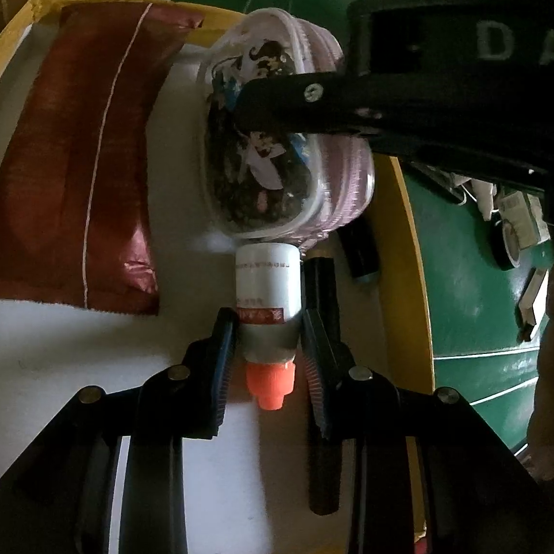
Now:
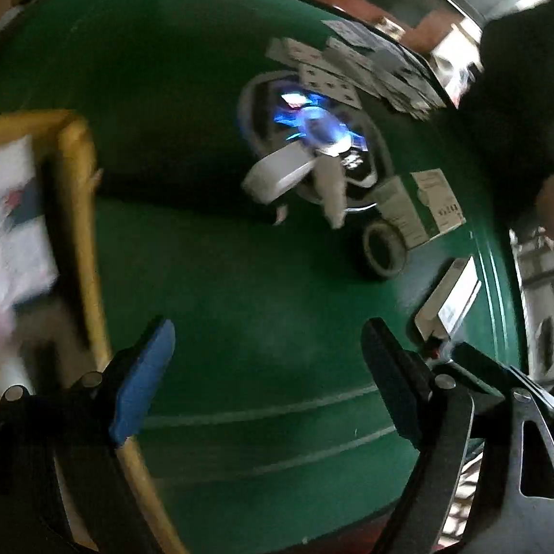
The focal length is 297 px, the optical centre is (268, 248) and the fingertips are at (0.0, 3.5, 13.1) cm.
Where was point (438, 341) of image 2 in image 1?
[531, 326]
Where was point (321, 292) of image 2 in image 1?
[480, 266]
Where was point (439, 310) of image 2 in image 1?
[533, 303]
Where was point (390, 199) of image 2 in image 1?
[512, 207]
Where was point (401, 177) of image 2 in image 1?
[522, 192]
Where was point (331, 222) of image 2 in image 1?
[483, 215]
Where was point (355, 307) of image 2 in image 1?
[492, 284]
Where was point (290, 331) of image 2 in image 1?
[467, 291]
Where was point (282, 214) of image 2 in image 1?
[465, 198]
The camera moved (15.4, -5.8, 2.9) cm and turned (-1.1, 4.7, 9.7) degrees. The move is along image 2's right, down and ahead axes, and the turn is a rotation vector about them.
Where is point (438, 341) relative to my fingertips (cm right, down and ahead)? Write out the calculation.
In image 1: (531, 326)
Lens distortion: noticeable, but triangulation still works here
With the camera's turn undone = (531, 326) rotated by (1.1, -4.7, -9.7) degrees = (498, 275)
Parallax in y = 275 − 341 = -66 px
Pixels from centre = 275 − 248 = 27 px
Depth = (focal length × move down − pixels from centre × move ahead) / parallax = (297 × (-5.8) − 27 × 2.9) / (-66) = (-1722.6 − 78.3) / (-66) = -1800.9 / (-66) = 27.3 cm
Right of the camera ≈ 18.4 cm
Down from the camera ≈ 10.0 cm
From the fingertips = (right, down, depth) − fingertips = (18.4, 10.0, 27.3) − (0.0, 3.5, 13.1) = (18.4, 6.5, 14.2) cm
Is that point where the fingertips would close? no
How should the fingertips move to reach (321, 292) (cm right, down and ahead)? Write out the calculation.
In image 1: (480, 266)
Lens distortion: too large to triangulate
Estimated depth ≈ 23.7 cm
Right of the camera = (x − centre x) × depth / focal length = (321 − 268) × 23.7 / 297 = 4.2 cm
Down from the camera = (y − centre y) × depth / focal length = (292 − 248) × 23.7 / 297 = 3.5 cm
From the fingertips = (right, down, depth) − fingertips = (4.2, 3.5, 23.7) − (0.0, 3.5, 13.1) = (4.2, 0.0, 10.6) cm
Is that point where the fingertips would close? no
